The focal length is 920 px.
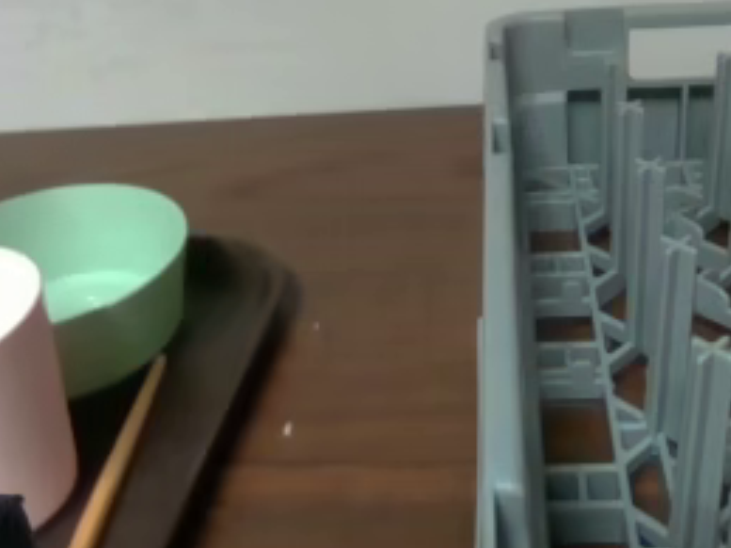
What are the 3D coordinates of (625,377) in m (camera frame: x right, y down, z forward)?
(0.107, 0.042, 0.367)

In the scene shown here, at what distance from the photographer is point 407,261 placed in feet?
1.496

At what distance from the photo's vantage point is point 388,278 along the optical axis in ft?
1.461

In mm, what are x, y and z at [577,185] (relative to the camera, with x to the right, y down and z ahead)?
(112, -47, 473)

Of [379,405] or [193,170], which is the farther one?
[193,170]

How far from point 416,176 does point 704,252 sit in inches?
7.08

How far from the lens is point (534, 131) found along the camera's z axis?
18.67 inches

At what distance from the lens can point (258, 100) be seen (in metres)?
0.630

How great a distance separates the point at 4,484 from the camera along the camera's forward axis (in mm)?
307

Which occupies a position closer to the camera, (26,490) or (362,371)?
(26,490)

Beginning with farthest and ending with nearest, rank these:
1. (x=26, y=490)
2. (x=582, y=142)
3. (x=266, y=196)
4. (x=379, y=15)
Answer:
1. (x=379, y=15)
2. (x=266, y=196)
3. (x=582, y=142)
4. (x=26, y=490)

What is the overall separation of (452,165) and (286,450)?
0.795ft

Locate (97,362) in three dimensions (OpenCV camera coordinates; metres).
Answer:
(-0.102, 0.034, 0.368)

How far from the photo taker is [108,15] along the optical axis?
610 mm

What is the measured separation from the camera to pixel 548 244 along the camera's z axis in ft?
1.466

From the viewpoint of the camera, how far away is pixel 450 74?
60.5 centimetres

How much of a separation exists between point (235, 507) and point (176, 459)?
0.031 metres

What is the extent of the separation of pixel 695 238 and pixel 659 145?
0.070 metres

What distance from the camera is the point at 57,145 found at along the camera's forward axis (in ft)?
2.062

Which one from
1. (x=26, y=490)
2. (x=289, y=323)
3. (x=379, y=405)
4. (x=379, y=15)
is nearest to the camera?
(x=26, y=490)

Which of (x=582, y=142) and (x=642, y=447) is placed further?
(x=582, y=142)

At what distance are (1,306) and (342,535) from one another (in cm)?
14.1

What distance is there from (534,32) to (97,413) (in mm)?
268
